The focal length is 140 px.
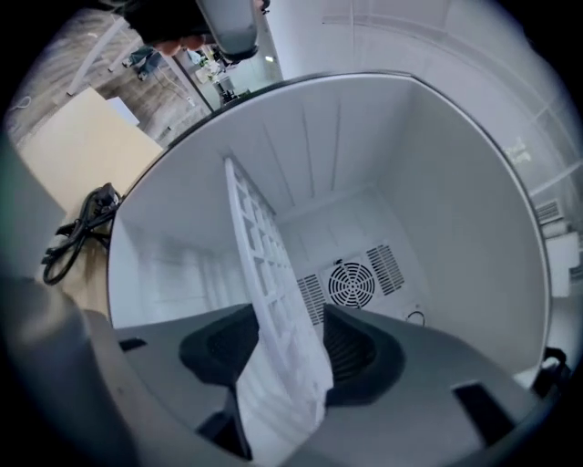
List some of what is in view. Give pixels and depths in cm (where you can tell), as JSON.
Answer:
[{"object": "fan grille", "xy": [351, 284], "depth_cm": 21.5}, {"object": "shelf", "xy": [264, 265]}]

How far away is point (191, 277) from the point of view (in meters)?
0.20

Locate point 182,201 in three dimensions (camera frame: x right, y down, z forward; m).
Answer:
(-0.133, -0.041, 0.139)

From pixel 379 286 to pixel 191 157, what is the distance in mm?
320

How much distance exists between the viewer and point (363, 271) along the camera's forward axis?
220mm

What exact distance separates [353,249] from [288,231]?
130 mm

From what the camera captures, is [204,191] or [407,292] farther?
[407,292]

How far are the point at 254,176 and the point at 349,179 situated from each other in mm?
166

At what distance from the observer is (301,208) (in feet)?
0.88

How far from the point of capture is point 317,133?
13.0cm

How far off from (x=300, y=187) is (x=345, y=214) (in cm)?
11.1

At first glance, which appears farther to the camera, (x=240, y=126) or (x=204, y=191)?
(x=204, y=191)

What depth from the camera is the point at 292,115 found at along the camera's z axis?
0.345 ft

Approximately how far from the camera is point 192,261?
21.0 cm

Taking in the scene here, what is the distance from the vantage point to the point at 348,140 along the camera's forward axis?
147 mm

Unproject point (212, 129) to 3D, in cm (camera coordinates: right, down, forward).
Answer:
(-7.0, -9.2, 9.3)

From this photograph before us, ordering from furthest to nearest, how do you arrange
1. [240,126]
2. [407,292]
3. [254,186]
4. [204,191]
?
[407,292], [254,186], [204,191], [240,126]

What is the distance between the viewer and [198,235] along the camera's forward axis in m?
0.20
